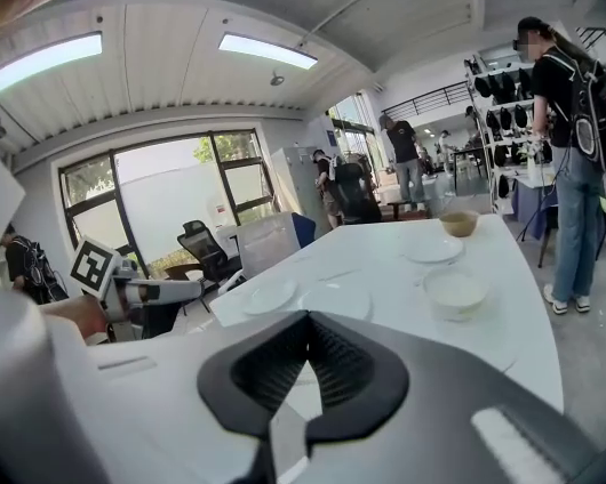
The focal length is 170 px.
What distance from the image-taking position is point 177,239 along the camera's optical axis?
5.727ft

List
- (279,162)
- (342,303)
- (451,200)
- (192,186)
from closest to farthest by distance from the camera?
(342,303)
(451,200)
(192,186)
(279,162)

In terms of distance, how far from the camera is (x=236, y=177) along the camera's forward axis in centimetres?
299.3

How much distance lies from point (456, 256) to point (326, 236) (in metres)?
0.545

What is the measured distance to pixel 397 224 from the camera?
0.646 metres

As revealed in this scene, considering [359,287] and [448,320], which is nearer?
[448,320]

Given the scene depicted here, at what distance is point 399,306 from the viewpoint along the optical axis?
0.877ft

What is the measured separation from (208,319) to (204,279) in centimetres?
46.7

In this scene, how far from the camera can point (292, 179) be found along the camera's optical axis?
2.864 metres

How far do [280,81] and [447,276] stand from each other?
2661 mm

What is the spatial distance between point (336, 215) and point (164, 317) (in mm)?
2949

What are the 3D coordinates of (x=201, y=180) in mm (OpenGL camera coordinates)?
(-1745, 1017, -2611)

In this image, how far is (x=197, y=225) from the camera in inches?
79.34

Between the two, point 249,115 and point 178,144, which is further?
point 249,115

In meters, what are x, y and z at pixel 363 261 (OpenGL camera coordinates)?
(0.167, -0.057, -0.465)

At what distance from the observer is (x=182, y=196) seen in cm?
244.5

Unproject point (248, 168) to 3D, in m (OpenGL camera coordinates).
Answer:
(-1.084, 1.440, -3.139)

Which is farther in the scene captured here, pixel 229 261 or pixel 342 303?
pixel 229 261

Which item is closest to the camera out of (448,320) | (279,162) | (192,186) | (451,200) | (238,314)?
(448,320)

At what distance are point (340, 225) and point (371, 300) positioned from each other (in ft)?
9.324

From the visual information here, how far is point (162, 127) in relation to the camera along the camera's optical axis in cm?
186.1

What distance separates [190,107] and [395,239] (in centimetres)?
328.9

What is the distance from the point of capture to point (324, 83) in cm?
248.2
